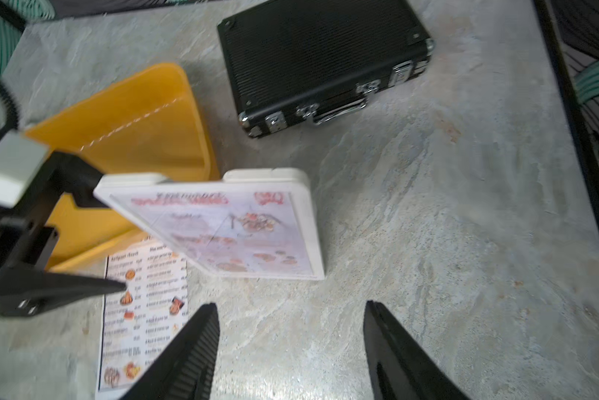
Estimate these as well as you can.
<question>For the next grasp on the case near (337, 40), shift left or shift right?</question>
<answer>Going by the photo, right.</answer>
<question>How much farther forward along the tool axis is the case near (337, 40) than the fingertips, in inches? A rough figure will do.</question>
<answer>It's 14in.</answer>
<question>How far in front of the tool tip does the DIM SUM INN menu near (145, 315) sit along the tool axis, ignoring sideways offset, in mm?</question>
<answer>173mm or so.</answer>
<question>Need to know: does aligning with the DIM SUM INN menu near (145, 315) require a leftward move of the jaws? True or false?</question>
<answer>true</answer>
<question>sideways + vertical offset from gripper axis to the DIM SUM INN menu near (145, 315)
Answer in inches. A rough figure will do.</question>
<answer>The gripper should go 8in to the left and 9in down.</answer>
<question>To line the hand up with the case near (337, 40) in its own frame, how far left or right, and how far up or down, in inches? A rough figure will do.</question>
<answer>The sideways and vertical offset from the gripper's axis to the case near (337, 40) is 3in to the right and 4in up.</answer>
